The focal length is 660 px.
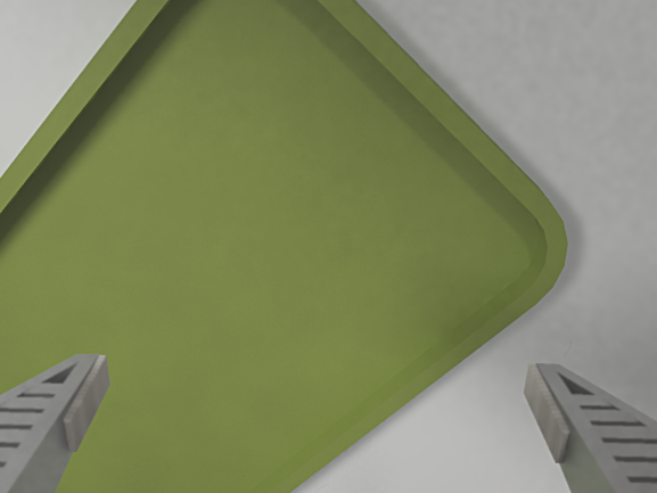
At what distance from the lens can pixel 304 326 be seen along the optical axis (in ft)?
0.824

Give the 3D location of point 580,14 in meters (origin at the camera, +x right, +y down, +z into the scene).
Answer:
(0.077, -0.071, 0.203)

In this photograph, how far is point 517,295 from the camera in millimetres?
236

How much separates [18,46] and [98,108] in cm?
3.0

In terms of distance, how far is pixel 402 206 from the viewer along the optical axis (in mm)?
229

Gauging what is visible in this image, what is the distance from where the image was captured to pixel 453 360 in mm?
247

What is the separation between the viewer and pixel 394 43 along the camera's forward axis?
19.4 centimetres

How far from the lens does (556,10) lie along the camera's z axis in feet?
0.665

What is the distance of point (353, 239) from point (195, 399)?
0.315 ft

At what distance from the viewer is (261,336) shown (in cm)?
25.3

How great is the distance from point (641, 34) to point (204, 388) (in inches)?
7.88

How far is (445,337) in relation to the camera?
0.830ft

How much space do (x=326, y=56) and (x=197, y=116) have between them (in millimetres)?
46

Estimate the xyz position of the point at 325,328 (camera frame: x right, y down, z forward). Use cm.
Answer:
(-0.1, 3.1, 25.2)
